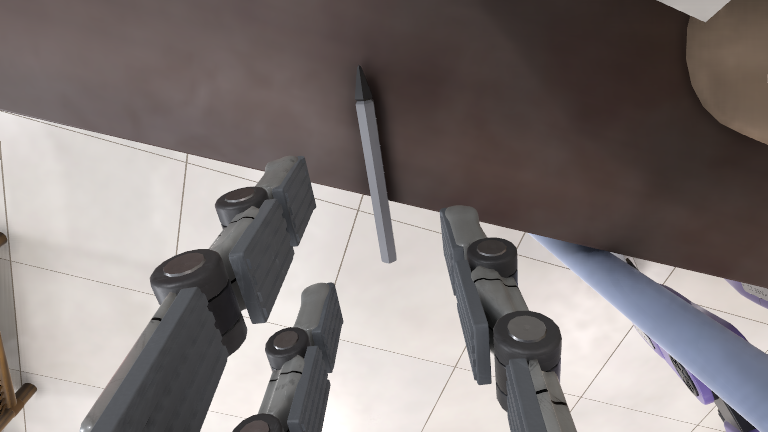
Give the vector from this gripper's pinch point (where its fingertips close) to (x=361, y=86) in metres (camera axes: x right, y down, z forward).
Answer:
(-0.009, -0.074, 0.040)

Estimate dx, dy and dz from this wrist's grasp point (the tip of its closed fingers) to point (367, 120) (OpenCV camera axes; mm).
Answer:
(-7, -60, 45)

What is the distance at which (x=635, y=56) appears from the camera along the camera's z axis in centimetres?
19.3

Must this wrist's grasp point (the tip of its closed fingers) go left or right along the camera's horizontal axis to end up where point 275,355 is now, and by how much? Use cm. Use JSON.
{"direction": "left", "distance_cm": 3.5}

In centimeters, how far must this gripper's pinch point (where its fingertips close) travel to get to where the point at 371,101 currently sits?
8.1

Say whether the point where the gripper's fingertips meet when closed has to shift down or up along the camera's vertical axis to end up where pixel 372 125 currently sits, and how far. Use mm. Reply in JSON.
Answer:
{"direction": "up", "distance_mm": 58}

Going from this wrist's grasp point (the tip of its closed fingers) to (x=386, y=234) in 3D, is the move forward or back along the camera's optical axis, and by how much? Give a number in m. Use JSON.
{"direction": "forward", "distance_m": 0.072}

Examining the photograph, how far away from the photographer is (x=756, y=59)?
0.505ft

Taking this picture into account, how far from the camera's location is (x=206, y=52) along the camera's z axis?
194 millimetres

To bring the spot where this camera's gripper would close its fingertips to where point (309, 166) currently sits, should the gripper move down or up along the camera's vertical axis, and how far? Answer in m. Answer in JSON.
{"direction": "up", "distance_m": 0.042}

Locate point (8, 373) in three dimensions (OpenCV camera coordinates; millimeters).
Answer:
(-1014, 425, 1209)

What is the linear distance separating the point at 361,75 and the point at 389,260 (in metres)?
0.093

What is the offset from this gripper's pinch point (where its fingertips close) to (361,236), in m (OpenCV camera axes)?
(-0.054, 0.032, 0.935)

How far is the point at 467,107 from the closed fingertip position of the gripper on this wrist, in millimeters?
93

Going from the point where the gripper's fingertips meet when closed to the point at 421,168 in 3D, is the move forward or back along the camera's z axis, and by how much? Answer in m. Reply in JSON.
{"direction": "forward", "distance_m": 0.065}

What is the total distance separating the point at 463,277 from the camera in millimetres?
124

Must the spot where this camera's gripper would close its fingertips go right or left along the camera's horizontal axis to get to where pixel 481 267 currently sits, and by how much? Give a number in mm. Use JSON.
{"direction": "right", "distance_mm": 28}

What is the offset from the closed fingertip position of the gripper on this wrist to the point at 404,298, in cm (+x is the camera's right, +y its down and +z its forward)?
(5.4, 19.8, 101.9)
